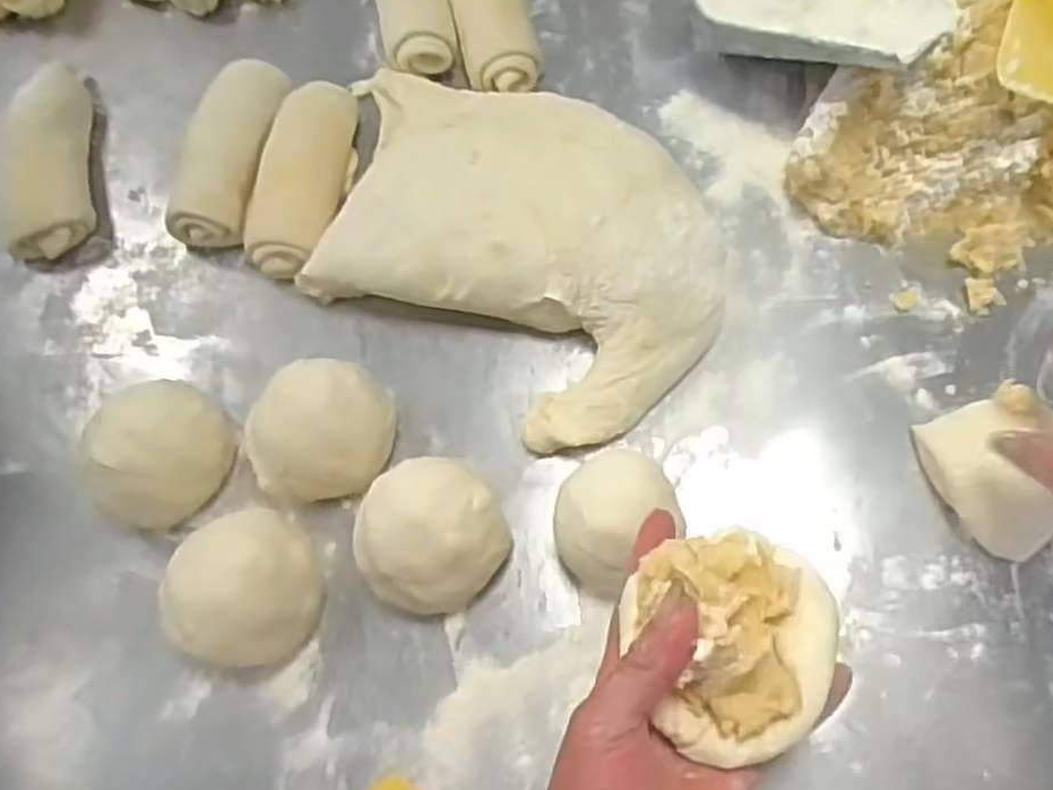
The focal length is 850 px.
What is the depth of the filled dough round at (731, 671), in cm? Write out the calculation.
Edge pixels: (730, 529), (730, 768)
Physical size ≈ 10.3 cm
Size in the image = 768 - 529 = 239 px
Depth = focal length · physical size / size in the image = 850 · 10.3 / 239 = 36.6 cm
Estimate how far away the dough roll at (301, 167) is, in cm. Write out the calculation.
Edge pixels: (330, 82), (273, 279)
Physical size ≈ 14.7 cm
Size in the image = √((330 - 273)² + (279 - 82)²) = 205 px
Depth = focal length · physical size / size in the image = 850 · 14.7 / 205 = 61.0 cm
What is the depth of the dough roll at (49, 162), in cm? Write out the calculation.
Edge pixels: (45, 63), (51, 262)
Physical size ≈ 14.6 cm
Size in the image = √((51 - 45)² + (262 - 63)²) = 199 px
Depth = focal length · physical size / size in the image = 850 · 14.6 / 199 = 62.4 cm
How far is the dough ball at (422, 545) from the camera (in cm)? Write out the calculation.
Edge pixels: (352, 537), (512, 538)
Physical size ≈ 9.4 cm
Size in the image = √((512 - 352)² + (538 - 537)²) = 160 px
Depth = focal length · physical size / size in the image = 850 · 9.4 / 160 = 49.9 cm
